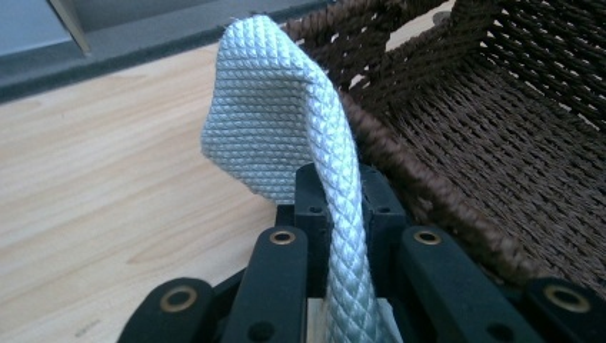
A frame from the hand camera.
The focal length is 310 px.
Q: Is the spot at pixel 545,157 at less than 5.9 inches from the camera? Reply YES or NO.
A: NO
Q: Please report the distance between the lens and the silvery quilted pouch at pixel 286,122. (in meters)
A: 0.113
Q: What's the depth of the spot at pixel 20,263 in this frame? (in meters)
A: 0.185
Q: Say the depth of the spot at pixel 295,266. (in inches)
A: 2.5
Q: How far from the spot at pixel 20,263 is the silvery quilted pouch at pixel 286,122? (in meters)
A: 0.193
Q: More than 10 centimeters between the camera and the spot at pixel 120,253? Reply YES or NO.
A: YES
